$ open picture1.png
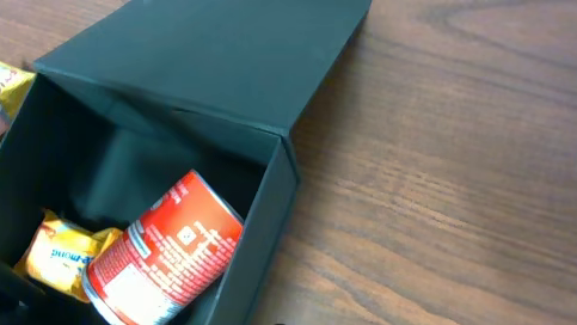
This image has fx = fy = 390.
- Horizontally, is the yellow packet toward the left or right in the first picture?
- Left
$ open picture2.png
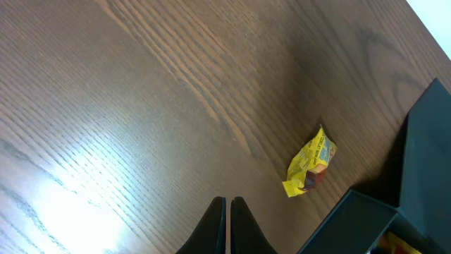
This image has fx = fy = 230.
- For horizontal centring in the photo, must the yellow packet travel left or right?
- Left
